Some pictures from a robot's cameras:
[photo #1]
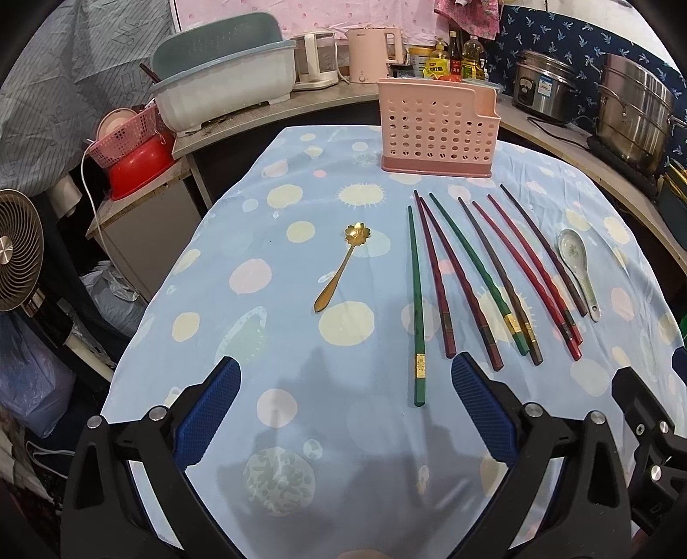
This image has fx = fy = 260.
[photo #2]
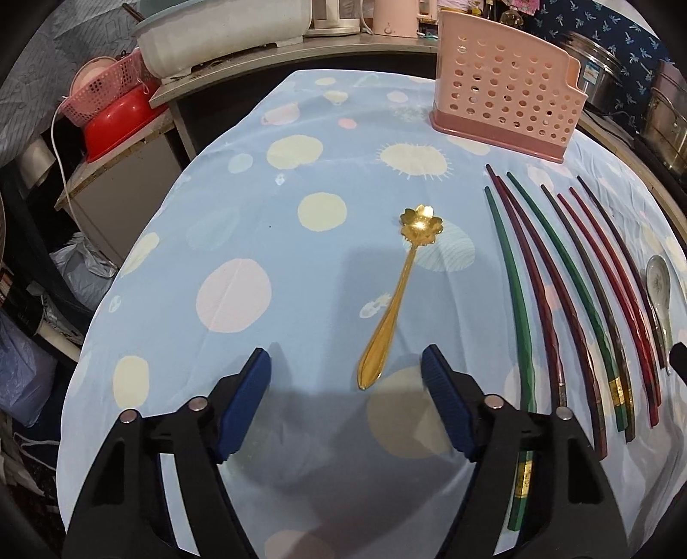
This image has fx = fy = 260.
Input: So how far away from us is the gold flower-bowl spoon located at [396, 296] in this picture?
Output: The gold flower-bowl spoon located at [396, 296] sits about 14.1 cm away.
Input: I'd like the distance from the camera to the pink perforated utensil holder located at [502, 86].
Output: Roughly 18.1 cm.
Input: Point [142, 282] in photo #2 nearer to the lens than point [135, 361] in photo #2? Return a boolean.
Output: false
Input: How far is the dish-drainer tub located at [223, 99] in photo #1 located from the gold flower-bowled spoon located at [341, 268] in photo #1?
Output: Somewhere around 60.0 cm.
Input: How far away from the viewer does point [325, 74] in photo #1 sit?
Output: I'd estimate 69.0 cm.
